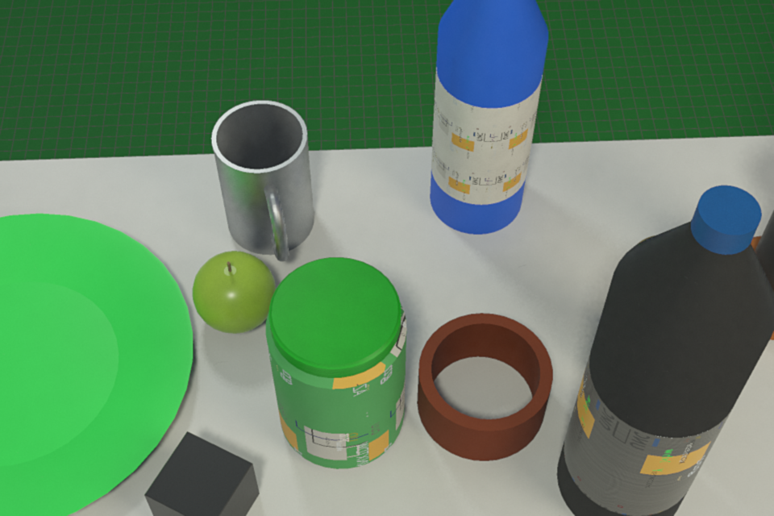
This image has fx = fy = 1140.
(1) Compare the depth of point (741, 64) and the jar @ (338, 361). Which is farther?
Solution: Point (741, 64)
(2) How much distance separates the camera from the bottle @ (667, 361)? Answer in centimeters.
Solution: Roughly 58 centimeters
(3) Please compute the straight-line distance between the mug @ (266, 189) and the bottle @ (667, 361). Answer in centimeters.
Solution: Roughly 35 centimeters
(4) Depth check: is point (631, 18) in front of point (224, 459) from the camera's point of view?
Solution: Nope
